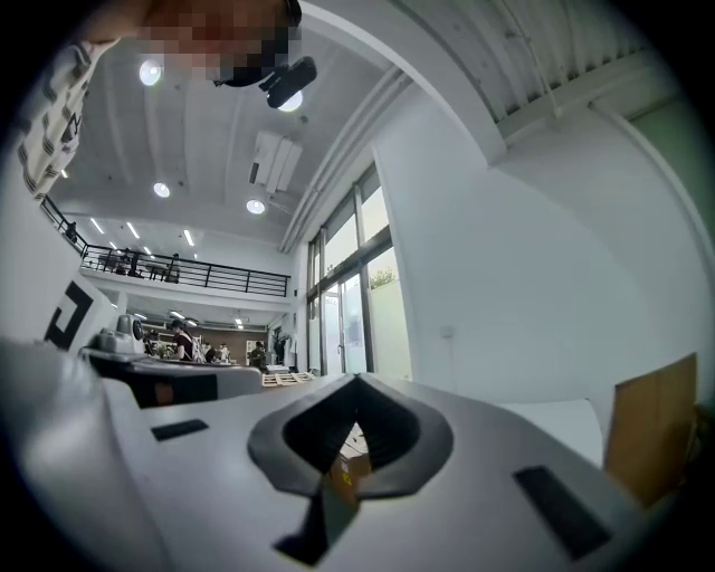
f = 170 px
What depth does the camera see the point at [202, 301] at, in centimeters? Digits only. 396.8
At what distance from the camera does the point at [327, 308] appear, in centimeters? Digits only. 379.4
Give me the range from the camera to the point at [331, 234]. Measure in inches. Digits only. 167.6
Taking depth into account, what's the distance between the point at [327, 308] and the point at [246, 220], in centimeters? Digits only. 456.2
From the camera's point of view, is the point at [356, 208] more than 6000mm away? no
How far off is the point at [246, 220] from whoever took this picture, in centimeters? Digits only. 511.4
